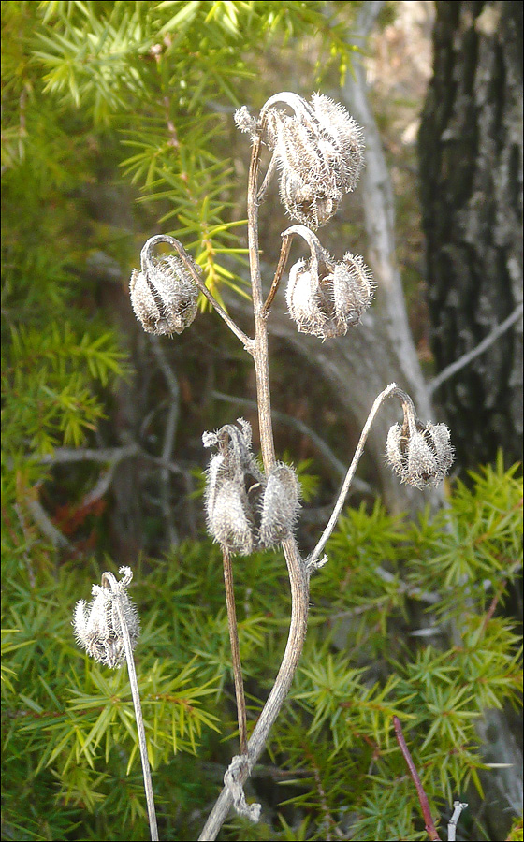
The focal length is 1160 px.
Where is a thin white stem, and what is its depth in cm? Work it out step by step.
Position in the image: (351, 474)
Edge pixels: (310, 568), (392, 383)
Apparent span = sqrt((392 - 310)^2 + (568 - 383)^2) = 202 px
True span ≈ 4.3 cm
Distance = focal length * true span / apparent span = 1160 * 4.3 / 202 = 24.7 cm
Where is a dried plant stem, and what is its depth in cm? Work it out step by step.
Position in the image: (235, 651)
Edge pixels: (224, 548), (244, 752)
Apparent span = sqrt((244 - 224)^2 + (752 - 548)^2) = 205 px
True span ≈ 4.4 cm
Distance = focal length * true span / apparent span = 1160 * 4.4 / 205 = 24.9 cm
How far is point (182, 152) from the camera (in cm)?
36.4
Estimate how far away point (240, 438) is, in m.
0.23
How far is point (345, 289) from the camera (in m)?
0.24
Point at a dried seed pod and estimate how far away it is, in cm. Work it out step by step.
Position in the image: (233, 488)
Edge pixels: (229, 424), (236, 552)
Apparent span = sqrt((236 - 229)^2 + (552 - 424)^2) = 128 px
True span ≈ 2.5 cm
Distance = focal length * true span / apparent span = 1160 * 2.5 / 128 = 22.7 cm
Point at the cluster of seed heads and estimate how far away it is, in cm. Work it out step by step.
Position in the image: (311, 153)
Edge pixels: (289, 93), (332, 215)
Apparent span = sqrt((332 - 289)^2 + (215 - 93)^2) = 129 px
True span ≈ 2.7 cm
Distance = focal length * true span / apparent span = 1160 * 2.7 / 129 = 24.3 cm
